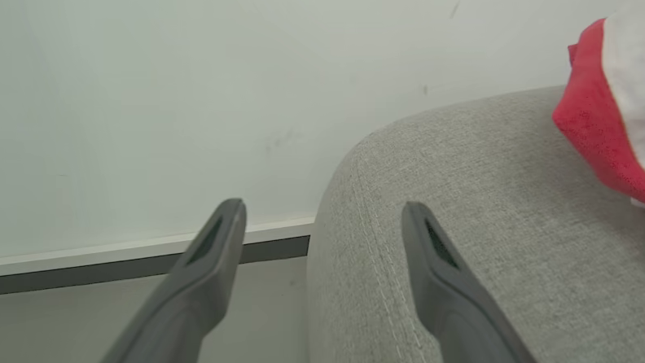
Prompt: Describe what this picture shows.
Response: A gripper's two dark fingers point toward a rounded grey fabric surface beside a pale wall, with some red and white cloth at the right edge.

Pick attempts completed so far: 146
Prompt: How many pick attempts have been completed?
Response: So far, 146 pick attempts have been completed.

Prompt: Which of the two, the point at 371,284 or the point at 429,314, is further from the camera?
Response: The point at 371,284.

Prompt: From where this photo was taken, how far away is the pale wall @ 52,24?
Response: That's 42.8 cm.

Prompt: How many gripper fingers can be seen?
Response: Two fingers

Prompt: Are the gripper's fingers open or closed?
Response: The gripper's fingers are open, with a gap between them.

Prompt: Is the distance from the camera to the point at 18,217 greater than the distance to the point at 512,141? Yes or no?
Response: Yes

